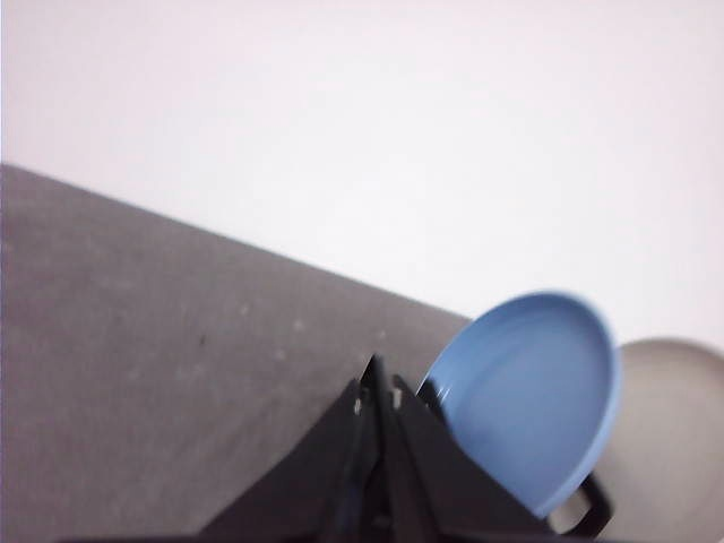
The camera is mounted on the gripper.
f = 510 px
depth reading for point (145, 378): 42.1 cm
point (157, 95) depth (from camera): 67.5 cm
point (600, 380)-to-point (395, 333) depth gap: 33.8 cm
